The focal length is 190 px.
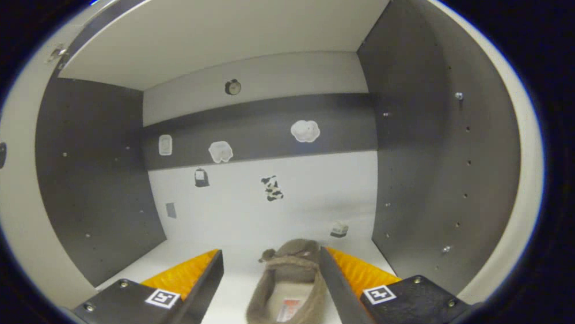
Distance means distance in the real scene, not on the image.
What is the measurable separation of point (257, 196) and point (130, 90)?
412mm

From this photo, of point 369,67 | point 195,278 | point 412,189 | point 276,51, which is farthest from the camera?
point 276,51

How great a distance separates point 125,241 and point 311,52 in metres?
0.572

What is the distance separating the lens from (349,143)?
31.7cm

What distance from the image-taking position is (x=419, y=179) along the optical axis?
179 mm

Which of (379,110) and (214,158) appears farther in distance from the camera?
(214,158)

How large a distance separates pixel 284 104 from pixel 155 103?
11.70 inches

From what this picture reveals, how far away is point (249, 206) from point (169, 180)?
7.65 inches

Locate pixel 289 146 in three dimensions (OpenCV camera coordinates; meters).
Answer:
(0.003, -0.031, 0.325)

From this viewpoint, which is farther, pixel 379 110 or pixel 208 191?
pixel 208 191

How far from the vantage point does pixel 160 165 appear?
343 millimetres

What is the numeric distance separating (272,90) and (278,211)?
256 millimetres

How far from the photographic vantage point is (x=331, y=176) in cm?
32.7

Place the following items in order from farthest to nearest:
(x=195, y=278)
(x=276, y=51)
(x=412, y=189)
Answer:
(x=276, y=51)
(x=412, y=189)
(x=195, y=278)

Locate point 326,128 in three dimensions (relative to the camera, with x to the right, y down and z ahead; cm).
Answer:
(7.0, -6.8, 31.7)

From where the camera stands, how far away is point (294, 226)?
34.4 cm

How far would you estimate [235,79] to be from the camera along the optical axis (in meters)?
0.316

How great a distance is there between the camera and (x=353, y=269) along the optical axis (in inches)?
3.94

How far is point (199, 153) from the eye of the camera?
0.336 metres

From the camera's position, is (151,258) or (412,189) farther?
(151,258)

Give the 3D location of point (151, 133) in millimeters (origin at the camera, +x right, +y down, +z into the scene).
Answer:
(-308, -82, 335)

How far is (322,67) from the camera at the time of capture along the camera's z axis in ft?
0.994

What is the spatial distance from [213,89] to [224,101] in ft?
0.136
